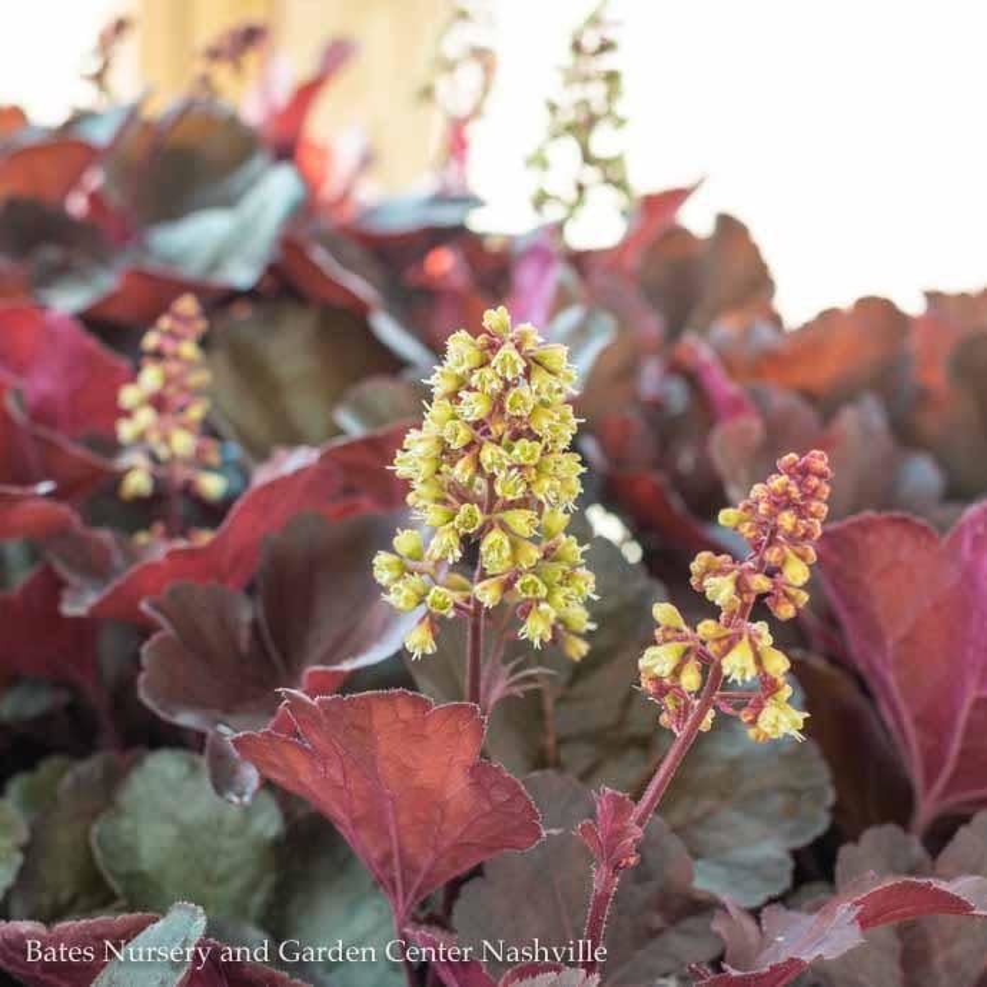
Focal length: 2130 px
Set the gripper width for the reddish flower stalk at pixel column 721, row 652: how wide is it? About 3 cm
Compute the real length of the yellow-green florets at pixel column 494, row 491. About 7 cm
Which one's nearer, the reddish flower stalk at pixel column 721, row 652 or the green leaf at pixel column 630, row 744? The reddish flower stalk
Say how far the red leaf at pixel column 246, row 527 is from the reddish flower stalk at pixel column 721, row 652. About 20 cm
